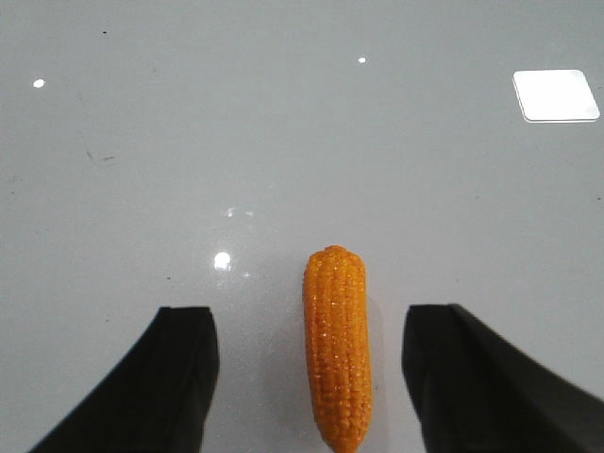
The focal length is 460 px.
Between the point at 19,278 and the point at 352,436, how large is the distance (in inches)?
11.85

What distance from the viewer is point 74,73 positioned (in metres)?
0.554

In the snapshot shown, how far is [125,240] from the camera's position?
16.13 inches

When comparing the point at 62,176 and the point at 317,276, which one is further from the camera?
the point at 62,176

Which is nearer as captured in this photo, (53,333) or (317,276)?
(317,276)

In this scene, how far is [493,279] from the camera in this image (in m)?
0.362

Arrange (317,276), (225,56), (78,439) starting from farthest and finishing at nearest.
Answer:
1. (225,56)
2. (317,276)
3. (78,439)

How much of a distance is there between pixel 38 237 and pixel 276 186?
0.218m

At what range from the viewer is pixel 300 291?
0.369 meters

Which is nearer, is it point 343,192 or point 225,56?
point 343,192

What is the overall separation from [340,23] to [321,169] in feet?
0.775

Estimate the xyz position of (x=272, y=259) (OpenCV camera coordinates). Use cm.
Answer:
(-2.2, 3.6, 38.8)

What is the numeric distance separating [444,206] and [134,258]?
0.271m

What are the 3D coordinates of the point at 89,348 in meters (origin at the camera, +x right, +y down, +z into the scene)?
(-0.158, 0.100, 0.354)

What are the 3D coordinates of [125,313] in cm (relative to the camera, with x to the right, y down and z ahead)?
(-13.7, 7.7, 36.9)

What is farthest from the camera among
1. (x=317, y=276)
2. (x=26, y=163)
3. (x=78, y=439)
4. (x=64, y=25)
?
(x=64, y=25)

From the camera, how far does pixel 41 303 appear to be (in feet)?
1.244

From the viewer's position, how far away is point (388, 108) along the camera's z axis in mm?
481

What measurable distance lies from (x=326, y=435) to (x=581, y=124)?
37.4cm

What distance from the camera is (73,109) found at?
51.7 cm

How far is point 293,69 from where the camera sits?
0.530 meters

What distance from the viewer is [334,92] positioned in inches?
19.73

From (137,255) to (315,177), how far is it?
17.3 centimetres
